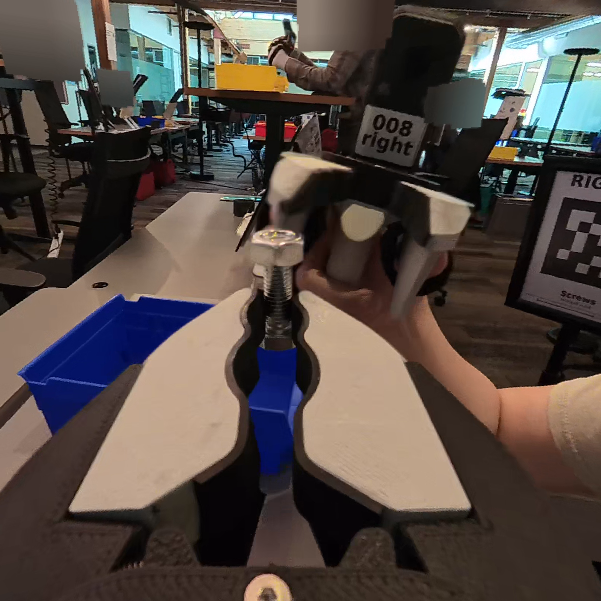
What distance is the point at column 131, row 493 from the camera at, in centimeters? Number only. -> 6.3
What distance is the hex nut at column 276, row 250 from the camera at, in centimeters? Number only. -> 12.1
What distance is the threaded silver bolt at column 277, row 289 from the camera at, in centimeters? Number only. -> 12.8
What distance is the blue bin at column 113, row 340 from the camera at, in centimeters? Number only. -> 56.2
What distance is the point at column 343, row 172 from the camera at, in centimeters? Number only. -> 19.7
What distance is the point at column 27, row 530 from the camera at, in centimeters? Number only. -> 5.7
